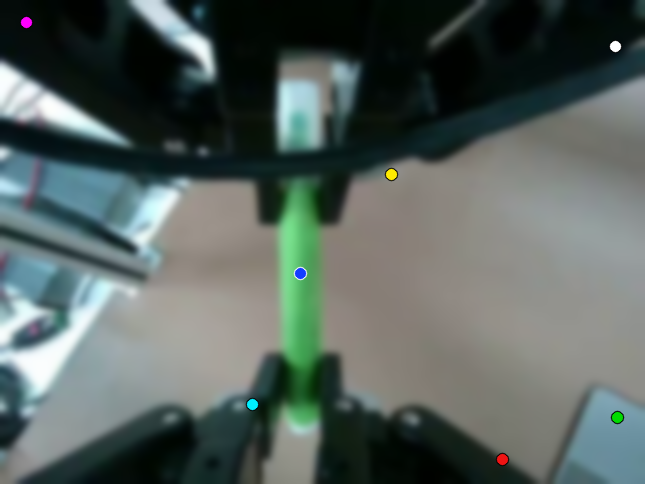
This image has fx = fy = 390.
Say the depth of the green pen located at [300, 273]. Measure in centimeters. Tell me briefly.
I'd estimate 12.9 cm.
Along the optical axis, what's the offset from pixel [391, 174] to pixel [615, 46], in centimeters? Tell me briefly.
My estimate is -45.3 cm.
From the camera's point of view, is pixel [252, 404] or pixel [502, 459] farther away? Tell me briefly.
The farther one is pixel [252, 404].
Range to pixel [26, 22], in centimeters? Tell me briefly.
8.1 cm or so.
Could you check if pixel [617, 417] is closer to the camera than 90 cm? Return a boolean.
true
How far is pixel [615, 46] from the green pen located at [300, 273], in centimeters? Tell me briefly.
About 10.6 cm.
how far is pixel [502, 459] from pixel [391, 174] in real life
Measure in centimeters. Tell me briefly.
I get 49.2 cm.
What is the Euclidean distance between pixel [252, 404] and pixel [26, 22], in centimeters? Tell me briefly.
About 10.6 cm.
